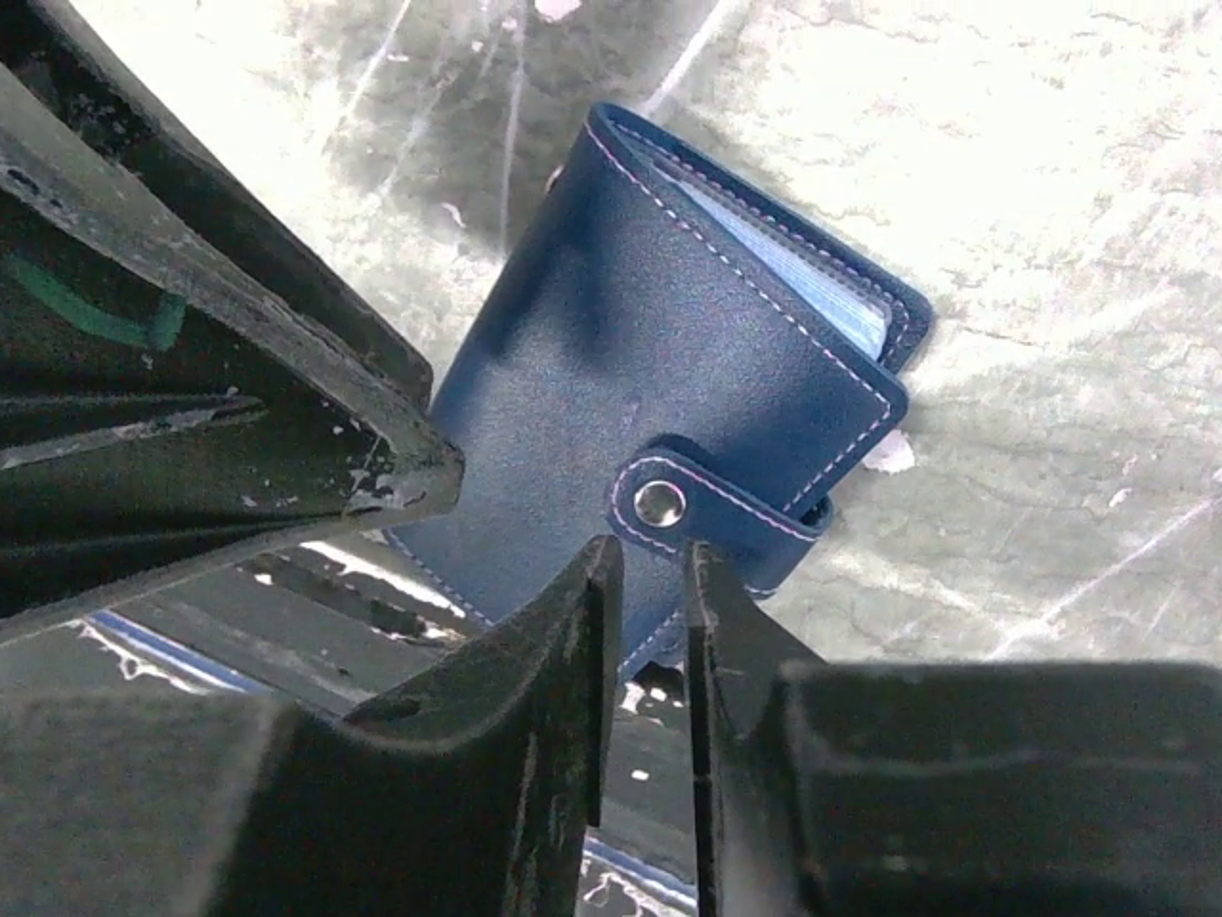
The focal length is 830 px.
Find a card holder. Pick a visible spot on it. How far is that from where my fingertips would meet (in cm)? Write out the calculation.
Where the fingertips would meet: pixel (651, 559), depth ≈ 14.9 cm
Card holder: pixel (671, 392), depth ≈ 15.5 cm
Forward = object depth − fingertip depth = 15.5 − 14.9 = 0.6 cm
Right of the fingertips ≈ 0.3 cm
Down from the fingertips ≈ -3.0 cm
Straight-line distance = √(forward² + right² + down²) = √(0.6² + 0.3² + (-3.0)²) = 3.1 cm
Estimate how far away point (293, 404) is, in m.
0.110
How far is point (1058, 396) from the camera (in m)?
0.154
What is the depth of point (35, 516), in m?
0.100
